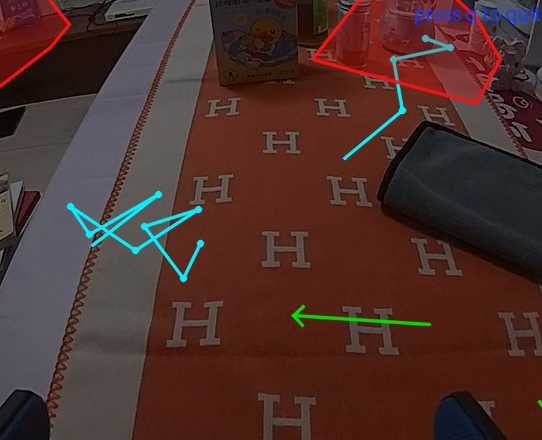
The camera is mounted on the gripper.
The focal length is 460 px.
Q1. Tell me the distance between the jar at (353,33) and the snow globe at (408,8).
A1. ~14.0 cm

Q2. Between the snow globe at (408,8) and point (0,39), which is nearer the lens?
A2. the snow globe at (408,8)

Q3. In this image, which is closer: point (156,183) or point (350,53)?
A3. point (156,183)

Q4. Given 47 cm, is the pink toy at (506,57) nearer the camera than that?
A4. no

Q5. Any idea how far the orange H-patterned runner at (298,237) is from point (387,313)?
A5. ~11.9 cm

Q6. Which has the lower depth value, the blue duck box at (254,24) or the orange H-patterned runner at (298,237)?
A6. the orange H-patterned runner

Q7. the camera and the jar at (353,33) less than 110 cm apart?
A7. yes

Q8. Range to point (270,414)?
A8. ~32.9 cm

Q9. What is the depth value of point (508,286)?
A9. ~40.7 cm

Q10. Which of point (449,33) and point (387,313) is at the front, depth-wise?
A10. point (387,313)

